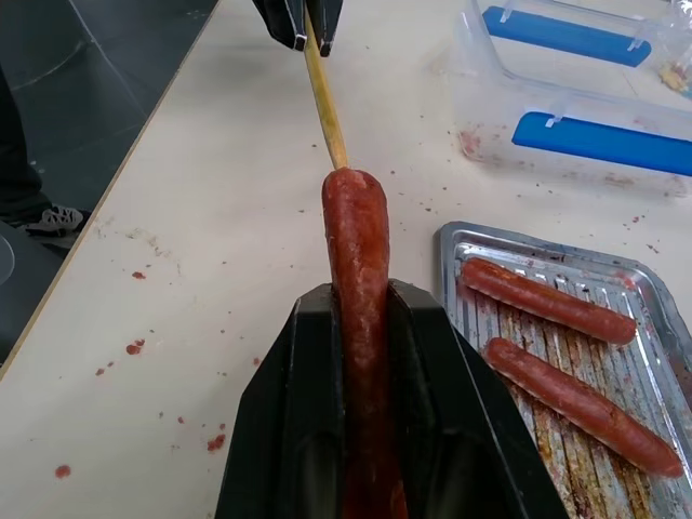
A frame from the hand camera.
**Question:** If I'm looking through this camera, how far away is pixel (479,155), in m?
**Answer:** 0.294 metres

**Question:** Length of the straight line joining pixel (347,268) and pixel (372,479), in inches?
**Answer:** 1.6 inches

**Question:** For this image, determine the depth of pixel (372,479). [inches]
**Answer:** 2.9 inches

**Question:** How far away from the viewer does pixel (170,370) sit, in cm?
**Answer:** 17.3 centimetres

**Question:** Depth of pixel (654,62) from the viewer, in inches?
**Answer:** 17.1 inches

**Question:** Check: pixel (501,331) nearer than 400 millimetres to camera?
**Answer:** yes

